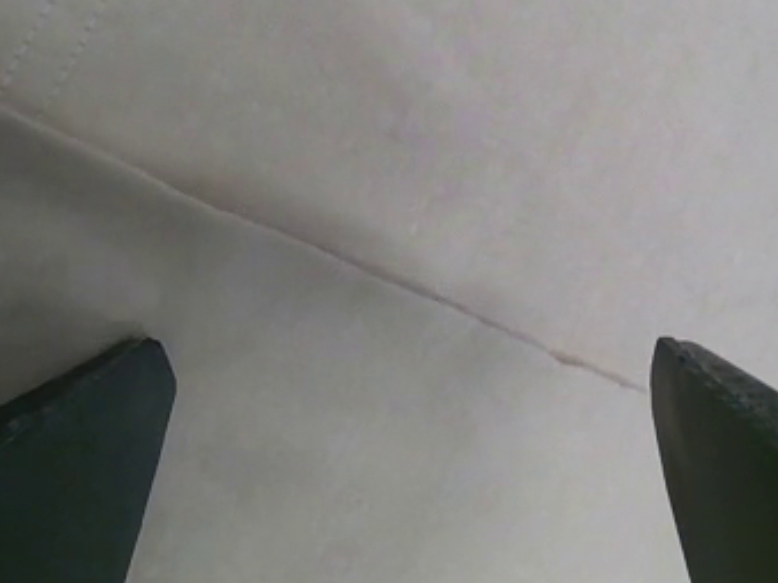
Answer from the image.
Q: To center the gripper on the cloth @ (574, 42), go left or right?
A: right
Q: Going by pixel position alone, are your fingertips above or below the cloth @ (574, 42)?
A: below
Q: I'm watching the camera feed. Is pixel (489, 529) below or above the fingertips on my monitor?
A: below
